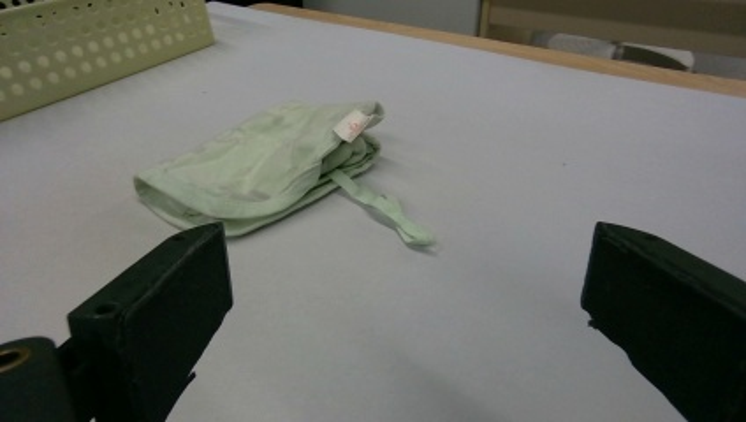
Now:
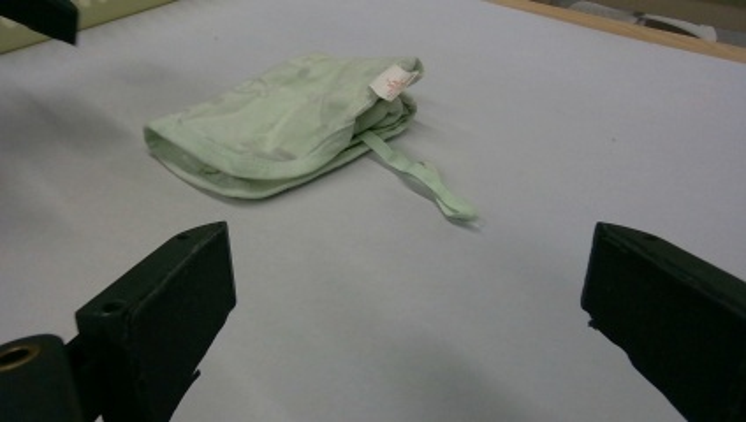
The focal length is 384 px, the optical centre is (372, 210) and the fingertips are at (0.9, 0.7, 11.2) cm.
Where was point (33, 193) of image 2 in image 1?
[31, 242]
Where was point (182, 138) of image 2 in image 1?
[167, 185]
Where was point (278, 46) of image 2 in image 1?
[261, 97]
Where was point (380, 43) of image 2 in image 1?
[354, 89]
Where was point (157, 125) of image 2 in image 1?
[145, 175]
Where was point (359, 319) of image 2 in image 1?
[323, 340]
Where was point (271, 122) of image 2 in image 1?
[248, 166]
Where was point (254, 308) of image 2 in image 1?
[227, 335]
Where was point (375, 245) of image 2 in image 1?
[340, 272]
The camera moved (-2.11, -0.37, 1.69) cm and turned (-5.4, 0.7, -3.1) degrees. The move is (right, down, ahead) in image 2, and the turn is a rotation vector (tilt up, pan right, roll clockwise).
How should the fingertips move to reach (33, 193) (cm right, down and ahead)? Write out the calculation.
In image 1: (31, 242)
Lens distortion: small, but the shift is too small to rely on once the turn is undone
Depth ≈ 20.2 cm
Right of the camera ≈ -18.0 cm
Down from the camera ≈ -0.9 cm
Offset = (right, down, depth) − fingertips = (-18.0, -0.9, 20.2) − (0.9, 0.7, 11.2) = (-18.9, -1.6, 9.0) cm
Between the fingers? no
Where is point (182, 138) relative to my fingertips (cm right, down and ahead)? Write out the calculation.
In image 1: (167, 185)
Lens distortion: small
With the camera's turn undone = (167, 185) rotated by (5.4, -0.7, 3.1) degrees = (161, 137)
Shift in x = 161 − 182 = -21 px
Pixels from centre = 161 − 372 = -211 px
Depth = (focal length × move right − pixels from centre × move ahead) ÷ shift = (384 × (-2.11) − (-211) × 1.69) ÷ (-21) = (-810.24 − (-356.59)) ÷ (-21) = -453.65 ÷ (-21) = 21.6 cm
Right of the camera = (x − centre x) × depth ÷ focal length = (182 − 372) × 21.6 ÷ 384 = -10.7 cm
Down from the camera = (y − centre y) × depth ÷ focal length = (138 − 210) × 21.6 ÷ 384 = -4.0 cm
Offset = (right, down, depth) − fingertips = (-10.7, -4.0, 21.6) − (0.9, 0.7, 11.2) = (-11.6, -4.7, 10.4) cm
Between the fingers? no
